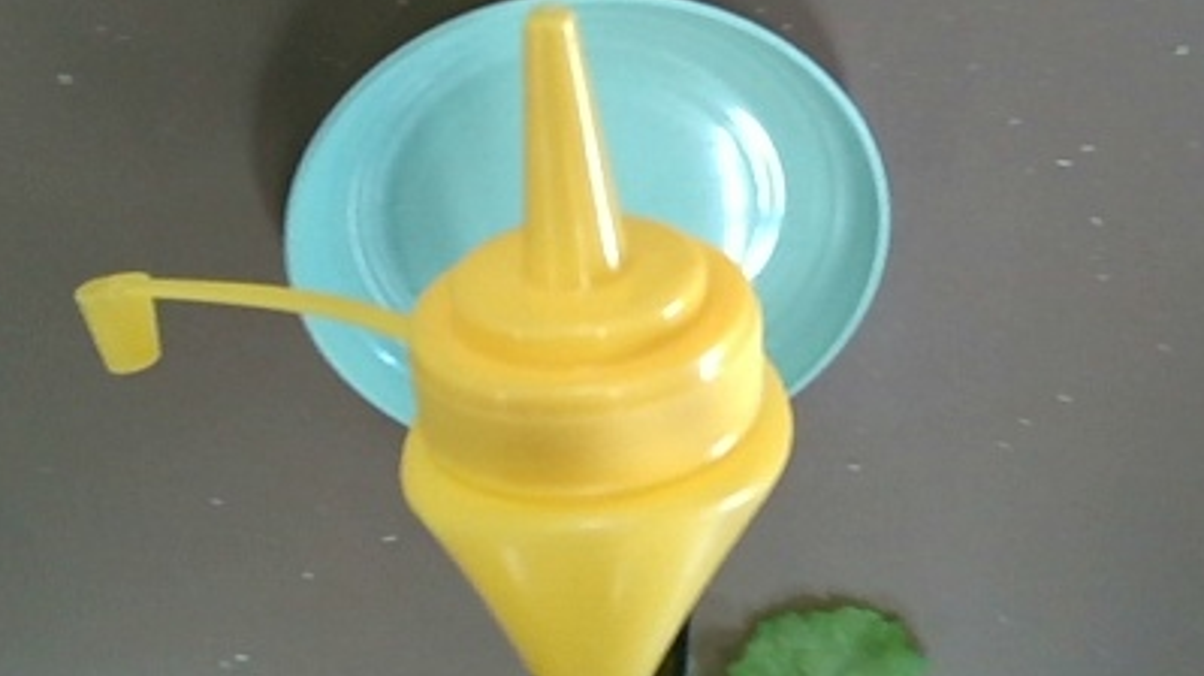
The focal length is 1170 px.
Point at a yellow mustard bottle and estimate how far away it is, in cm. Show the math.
Pixel: (602, 433)
Edges: (418, 423), (737, 534)
Size in pixels = √((737 - 418)² + (534 - 423)²) = 338 px
Real size ≈ 3.5 cm
Depth = focal length · real size / size in pixels = 1170 · 3.5 / 338 = 12.1 cm
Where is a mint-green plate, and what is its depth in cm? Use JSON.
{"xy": [737, 146], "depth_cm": 39.1}
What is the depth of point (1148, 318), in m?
0.480
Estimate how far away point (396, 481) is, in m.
0.479
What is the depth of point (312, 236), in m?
0.373
